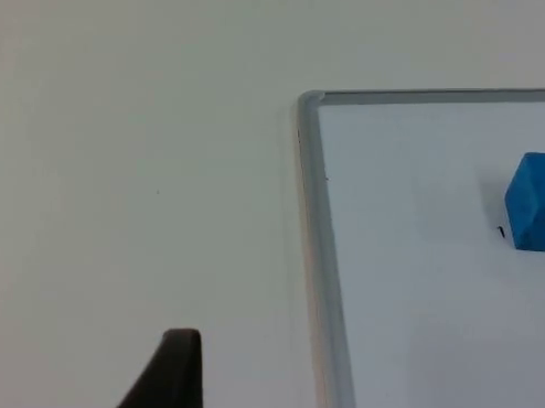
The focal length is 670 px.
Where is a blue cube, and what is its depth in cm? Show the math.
Pixel: (538, 201)
Edges: (536, 152), (536, 250)
Size in pixels = 250 − 152 = 98 px
Actual size ≈ 6.8 cm
Depth = focal length × actual size / size in pixels = 670 × 6.8 / 98 = 46.5 cm
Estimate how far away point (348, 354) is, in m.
0.431
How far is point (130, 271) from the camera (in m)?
0.471
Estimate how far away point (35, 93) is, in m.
0.587
